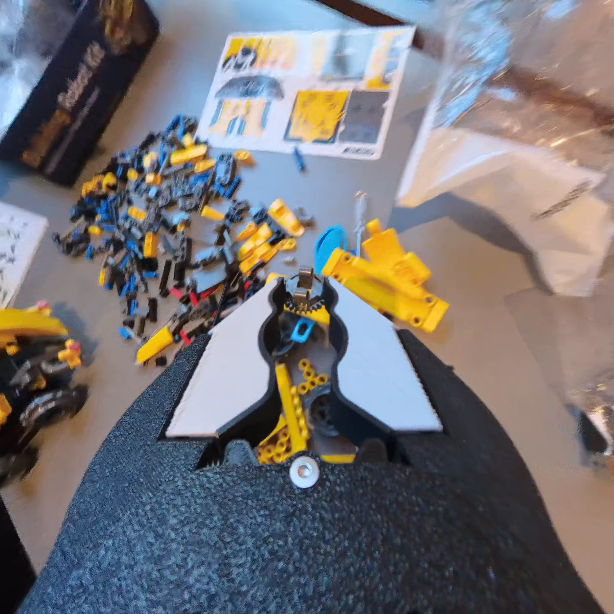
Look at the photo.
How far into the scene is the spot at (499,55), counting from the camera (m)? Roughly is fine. 0.12
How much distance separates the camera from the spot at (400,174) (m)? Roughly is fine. 0.21
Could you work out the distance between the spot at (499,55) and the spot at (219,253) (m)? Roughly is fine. 0.21
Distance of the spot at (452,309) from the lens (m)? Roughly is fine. 0.19
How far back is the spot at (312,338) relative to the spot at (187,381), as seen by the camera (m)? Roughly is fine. 0.13
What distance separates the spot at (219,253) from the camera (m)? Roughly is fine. 0.22
